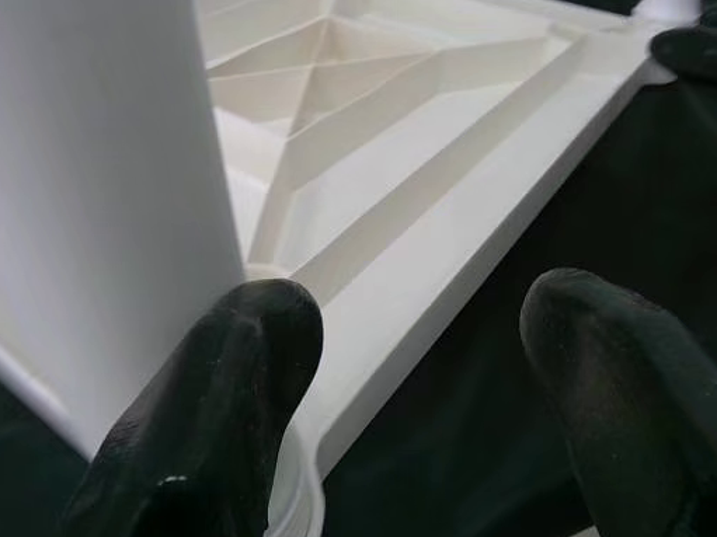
* **camera depth of pixel (677, 6):** 0.42 m
* **camera-to-pixel (394, 460) distance:** 0.20 m
* **measured depth of pixel (232, 379):** 0.07 m
